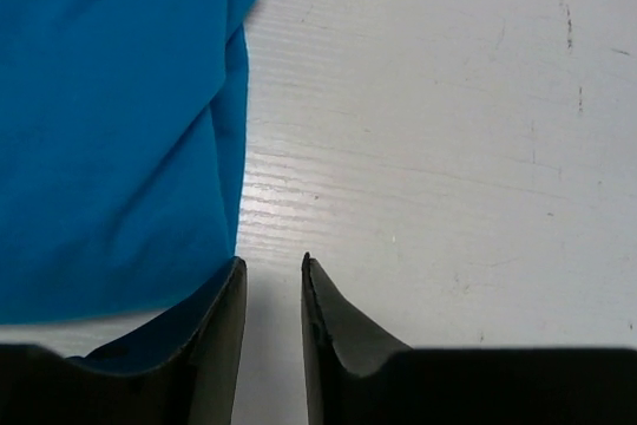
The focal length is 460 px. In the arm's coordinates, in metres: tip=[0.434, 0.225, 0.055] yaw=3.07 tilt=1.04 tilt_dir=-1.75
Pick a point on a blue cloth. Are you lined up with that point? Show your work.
Blue cloth: at (81, 58)
Going straight down, the gripper lands at: (258, 272)
Error right in the picture ≈ -0.064 m
Error up in the picture ≈ 0.068 m
Picture right, in the arm's axes = (cos(yaw), sin(yaw)) = (cos(3.07), sin(3.07)) = (-0.997, 0.072)
Picture up, in the arm's axes = (-sin(yaw), cos(yaw)) = (-0.072, -0.997)
Move = error right × picture right + error up × picture up = -0.064 × (-0.997, 0.072) + 0.068 × (-0.072, -0.997) = (0.059, -0.072) m
Goal = tip + move = (0.434, 0.225) + (0.059, -0.072) = (0.493, 0.153) m
Distance to move = √(0.059² + (-0.072)²) = 0.093 m
Lined up (within 0.02 m)? 0.093 ≥ 0.02, so no
